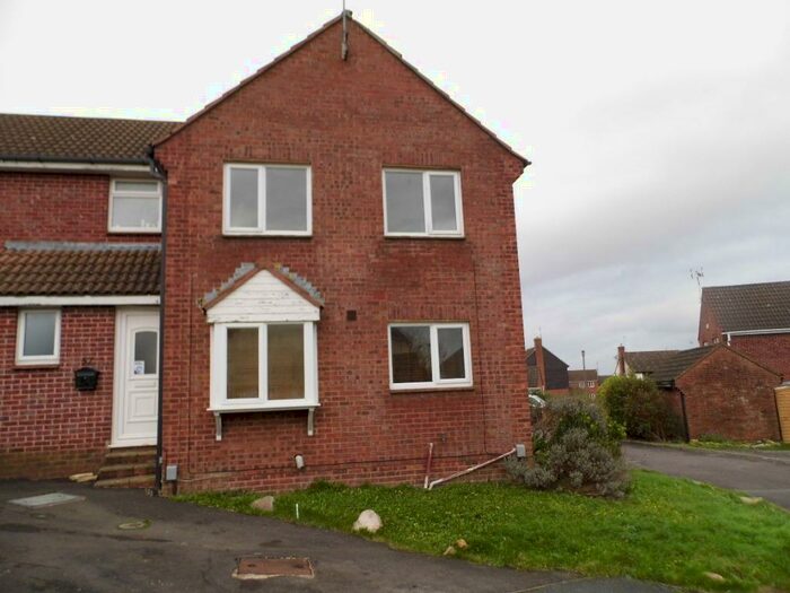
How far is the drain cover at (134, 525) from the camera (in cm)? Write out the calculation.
Edges: (117, 527), (150, 523)
Real size ~ 33.9 cm
Size in the image = sqrt((150 - 117)**2 + (527 - 523)**2) = 33 px
Focal length ~ 570 px
Depth = focal length * real size / size in the image = 570 * 33.9 / 33 = 585.5 cm
